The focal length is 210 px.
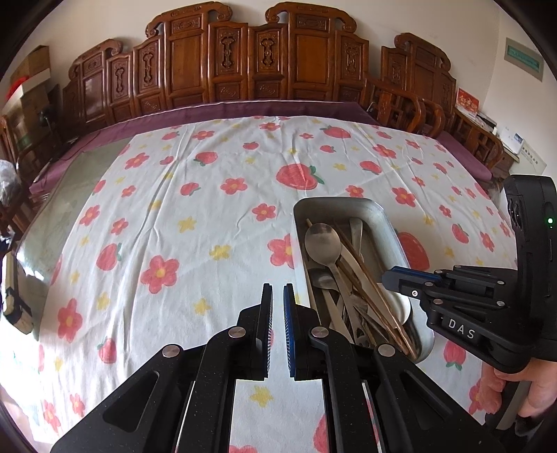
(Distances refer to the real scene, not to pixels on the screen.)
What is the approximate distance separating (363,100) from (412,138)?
64.1 centimetres

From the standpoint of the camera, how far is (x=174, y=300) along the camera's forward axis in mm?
223

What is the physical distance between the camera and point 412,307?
19.0 centimetres

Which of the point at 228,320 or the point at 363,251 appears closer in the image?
the point at 228,320

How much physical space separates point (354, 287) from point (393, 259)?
62mm

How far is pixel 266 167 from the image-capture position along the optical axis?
384 millimetres

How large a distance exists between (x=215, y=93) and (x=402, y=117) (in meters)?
0.97

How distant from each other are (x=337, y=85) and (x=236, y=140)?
94.7cm

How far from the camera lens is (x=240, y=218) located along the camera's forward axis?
0.30 metres

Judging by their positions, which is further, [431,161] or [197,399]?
[431,161]

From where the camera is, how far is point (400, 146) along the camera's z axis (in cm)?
50.5

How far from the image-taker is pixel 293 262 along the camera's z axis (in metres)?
0.26

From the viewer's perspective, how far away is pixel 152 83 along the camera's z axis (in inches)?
33.33

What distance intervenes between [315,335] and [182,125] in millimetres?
647

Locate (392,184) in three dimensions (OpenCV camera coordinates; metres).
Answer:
(0.232, -0.106, 0.380)

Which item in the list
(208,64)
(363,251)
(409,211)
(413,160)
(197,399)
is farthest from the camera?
(208,64)

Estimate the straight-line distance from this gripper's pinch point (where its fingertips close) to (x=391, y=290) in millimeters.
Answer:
107

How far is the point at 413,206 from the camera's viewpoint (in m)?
0.34

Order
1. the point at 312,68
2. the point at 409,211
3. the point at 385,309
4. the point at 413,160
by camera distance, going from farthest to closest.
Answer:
the point at 312,68
the point at 413,160
the point at 409,211
the point at 385,309

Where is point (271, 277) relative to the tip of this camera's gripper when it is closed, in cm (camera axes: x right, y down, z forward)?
(-0.8, 1.2, 11.9)

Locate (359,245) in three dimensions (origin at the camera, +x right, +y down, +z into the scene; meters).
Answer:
(0.104, 0.011, 0.261)

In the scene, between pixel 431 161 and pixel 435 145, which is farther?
pixel 435 145

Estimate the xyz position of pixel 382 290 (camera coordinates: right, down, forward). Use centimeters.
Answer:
(11.8, 6.1, 21.8)

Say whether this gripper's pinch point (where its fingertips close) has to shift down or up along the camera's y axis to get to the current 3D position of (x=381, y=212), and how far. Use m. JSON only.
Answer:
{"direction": "up", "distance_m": 0.066}

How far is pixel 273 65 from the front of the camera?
2.931 feet

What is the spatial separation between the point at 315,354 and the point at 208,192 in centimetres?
31.9

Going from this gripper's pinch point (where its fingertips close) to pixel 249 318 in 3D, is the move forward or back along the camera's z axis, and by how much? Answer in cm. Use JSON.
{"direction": "back", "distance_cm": 3.8}
